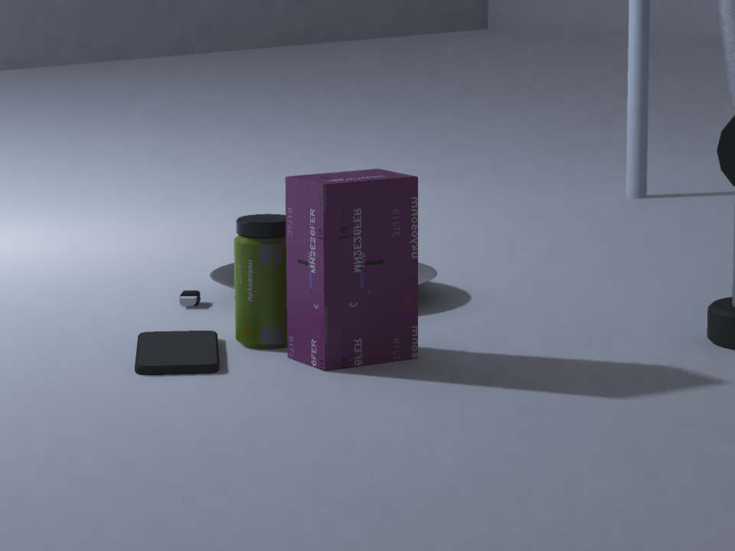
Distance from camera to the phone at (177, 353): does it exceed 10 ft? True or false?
False

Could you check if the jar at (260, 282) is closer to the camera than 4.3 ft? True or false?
False

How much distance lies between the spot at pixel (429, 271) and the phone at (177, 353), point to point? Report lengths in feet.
1.3 ft

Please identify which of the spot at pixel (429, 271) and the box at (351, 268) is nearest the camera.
The box at (351, 268)

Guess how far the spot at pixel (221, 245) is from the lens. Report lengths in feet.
8.6 ft

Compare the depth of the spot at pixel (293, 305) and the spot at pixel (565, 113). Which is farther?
The spot at pixel (565, 113)

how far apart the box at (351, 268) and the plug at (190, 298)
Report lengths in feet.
1.1 ft

